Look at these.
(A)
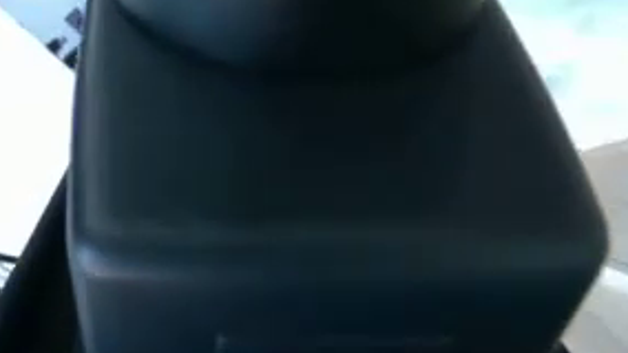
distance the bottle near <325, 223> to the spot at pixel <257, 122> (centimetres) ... 1.1
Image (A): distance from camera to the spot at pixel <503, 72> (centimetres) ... 6.6
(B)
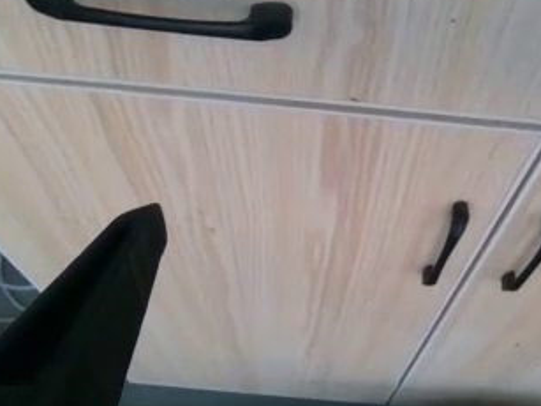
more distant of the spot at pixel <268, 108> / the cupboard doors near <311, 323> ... cupboard doors near <311, 323>
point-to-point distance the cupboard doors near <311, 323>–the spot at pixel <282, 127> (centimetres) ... 32.9
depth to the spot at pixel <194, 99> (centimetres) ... 35.6
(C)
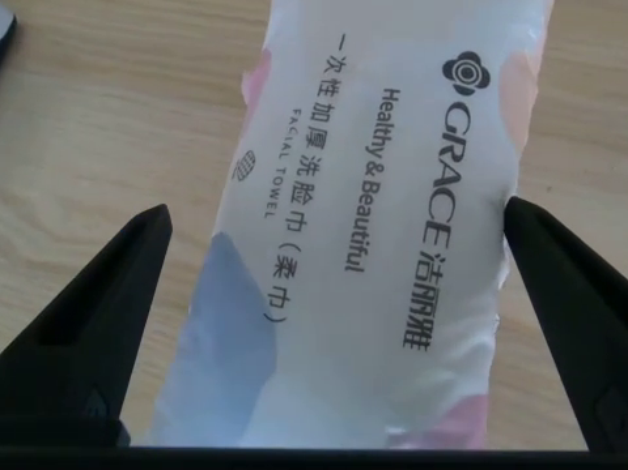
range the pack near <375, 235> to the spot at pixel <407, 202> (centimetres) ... 1.2
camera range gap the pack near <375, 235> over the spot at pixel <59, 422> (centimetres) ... 4.8
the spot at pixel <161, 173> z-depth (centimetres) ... 22.8
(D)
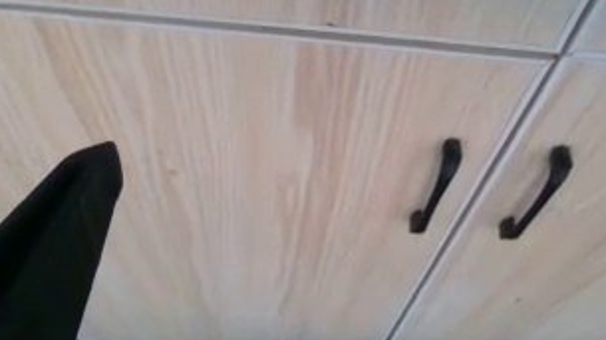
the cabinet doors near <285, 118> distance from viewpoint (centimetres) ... 40.7
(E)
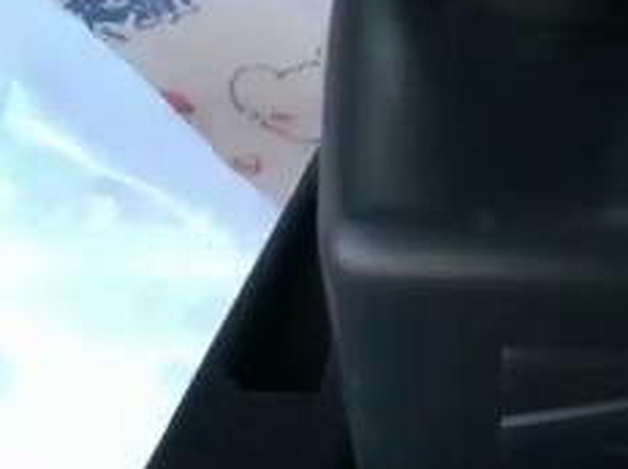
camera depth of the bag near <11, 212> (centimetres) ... 21.7
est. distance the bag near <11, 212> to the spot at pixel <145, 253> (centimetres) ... 3.2
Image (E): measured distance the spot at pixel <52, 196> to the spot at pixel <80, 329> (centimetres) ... 3.4
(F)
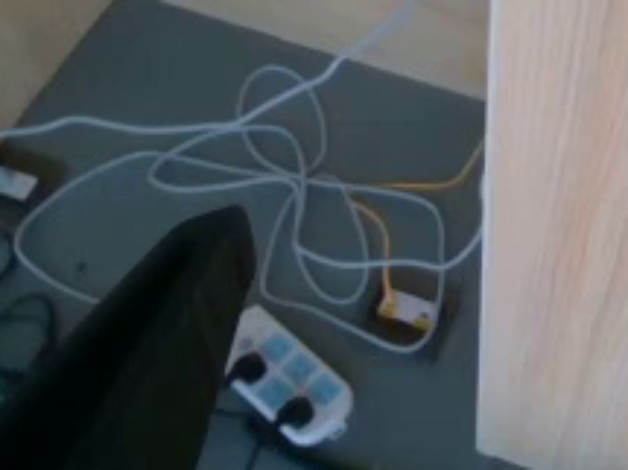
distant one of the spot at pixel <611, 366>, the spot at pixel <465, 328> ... spot at pixel <465, 328>
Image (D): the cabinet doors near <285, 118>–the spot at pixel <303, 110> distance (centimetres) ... 1.4
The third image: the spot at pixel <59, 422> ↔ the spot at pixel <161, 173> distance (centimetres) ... 18.4
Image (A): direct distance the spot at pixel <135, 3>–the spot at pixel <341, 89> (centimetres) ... 1.9
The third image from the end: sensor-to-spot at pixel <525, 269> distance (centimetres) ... 58.6
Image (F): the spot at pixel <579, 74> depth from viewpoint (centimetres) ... 43.7
